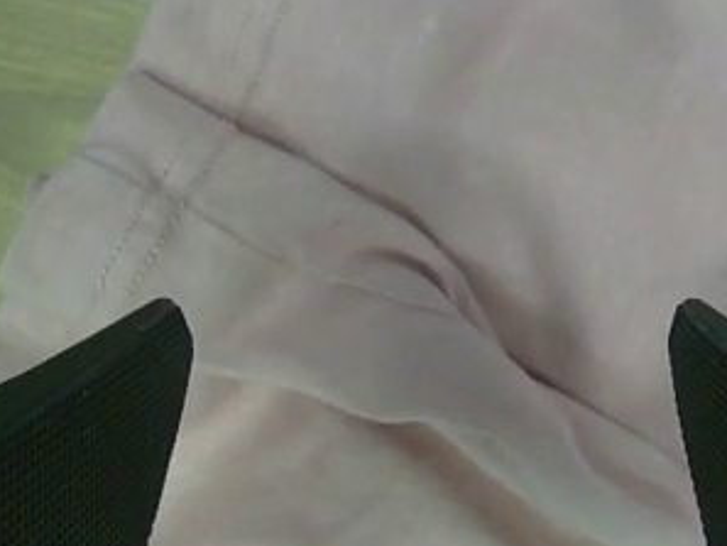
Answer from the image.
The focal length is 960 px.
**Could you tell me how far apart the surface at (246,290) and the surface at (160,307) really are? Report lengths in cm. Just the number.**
7.5

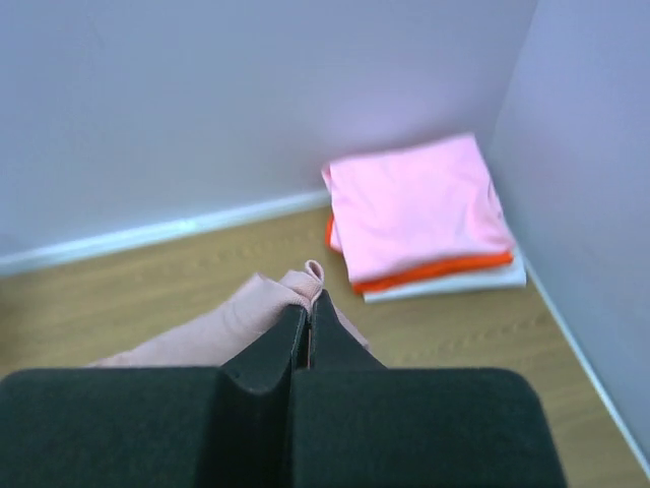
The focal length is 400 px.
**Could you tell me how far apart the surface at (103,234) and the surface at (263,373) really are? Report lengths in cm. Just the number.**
72.0

